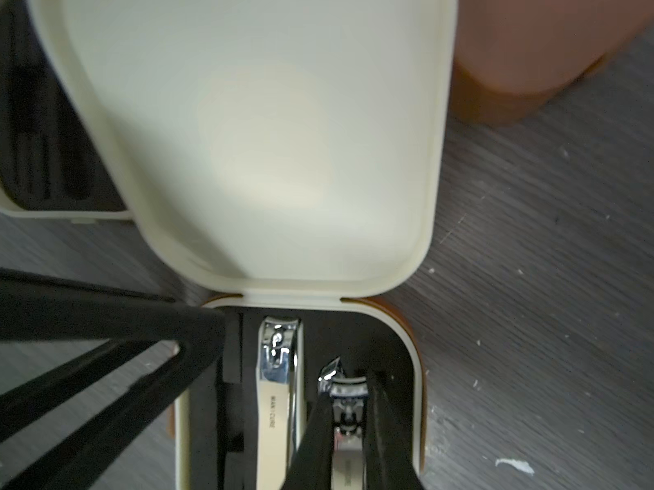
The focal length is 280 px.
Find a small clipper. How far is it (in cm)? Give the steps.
Position in the image: (279, 363)
Endpoints: (257, 403), (300, 403)
Size in pixels = 300 − 257 = 43 px
True size ≈ 1.8 cm
Distance = focal length × true size / size in pixels = 280 × 1.8 / 43 = 11.7 cm
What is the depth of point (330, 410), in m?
0.078
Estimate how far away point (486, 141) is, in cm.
11.9
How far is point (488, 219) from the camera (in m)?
0.120
